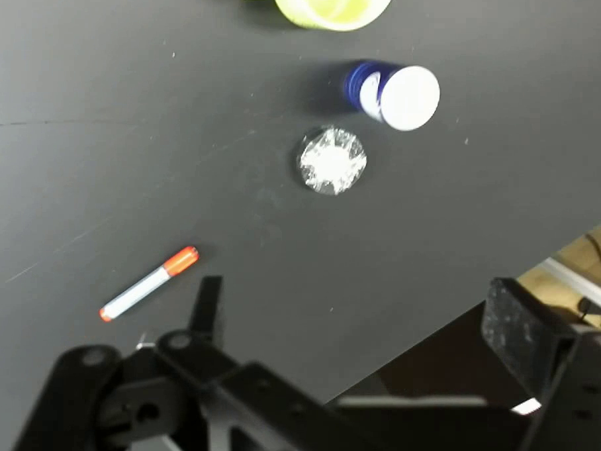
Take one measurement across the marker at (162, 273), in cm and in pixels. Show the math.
Actual span ≈ 13.6 cm
Edge pixels: (100, 317), (196, 250)
Span in pixels = sqrt((196 - 100)^2 + (317 - 250)^2) = 117 px
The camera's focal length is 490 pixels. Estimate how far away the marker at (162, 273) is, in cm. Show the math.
Depth = focal length * actual span / span in pixels = 490 * 13.6 / 117 = 57.0 cm
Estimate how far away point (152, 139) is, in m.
0.495
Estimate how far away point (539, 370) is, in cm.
13.0
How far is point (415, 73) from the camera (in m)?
0.415
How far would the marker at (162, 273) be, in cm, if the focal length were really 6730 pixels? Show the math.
Depth = focal length * actual span / span in pixels = 6730 * 13.6 / 117 = 782.3 cm
